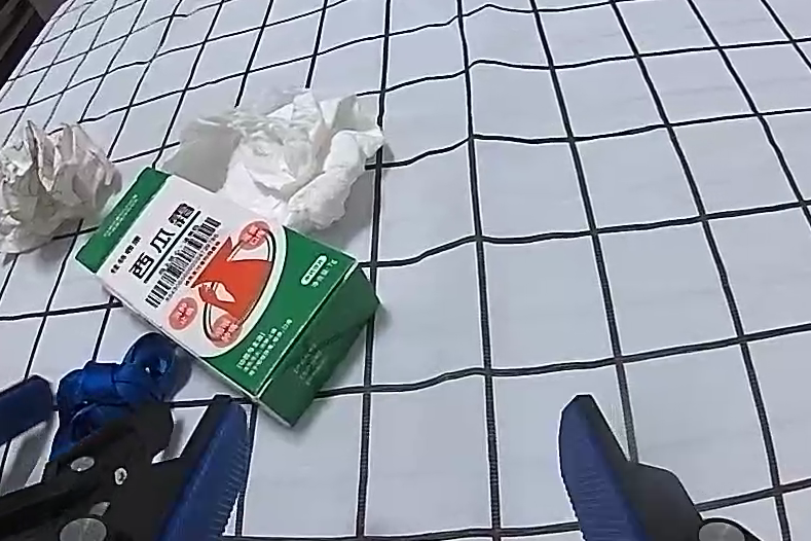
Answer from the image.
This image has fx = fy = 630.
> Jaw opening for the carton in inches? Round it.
2 in
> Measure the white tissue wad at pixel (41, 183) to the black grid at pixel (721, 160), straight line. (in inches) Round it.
11 in
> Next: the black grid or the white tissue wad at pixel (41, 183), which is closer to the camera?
the black grid
